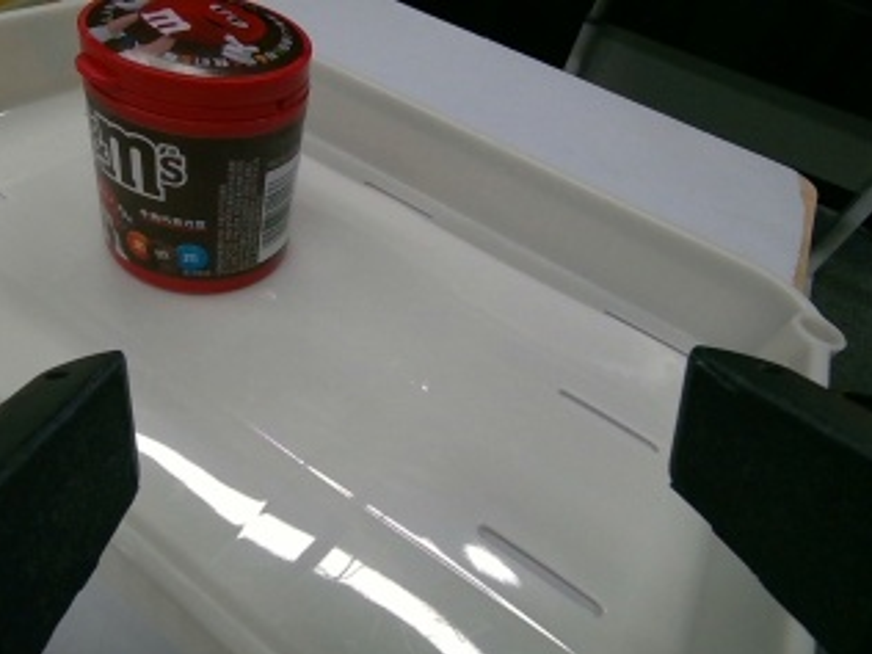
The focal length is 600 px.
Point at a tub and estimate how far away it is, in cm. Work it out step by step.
Position in the image: (194, 147)
Edges: (92, 146), (299, 146)
Span in pixels = 299 - 92 = 207 px
True span ~ 6.0 cm
Depth = focal length * true span / span in pixels = 600 * 6.0 / 207 = 17.4 cm
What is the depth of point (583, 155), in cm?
34.4
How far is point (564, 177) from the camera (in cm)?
23.4
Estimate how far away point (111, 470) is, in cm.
8.3
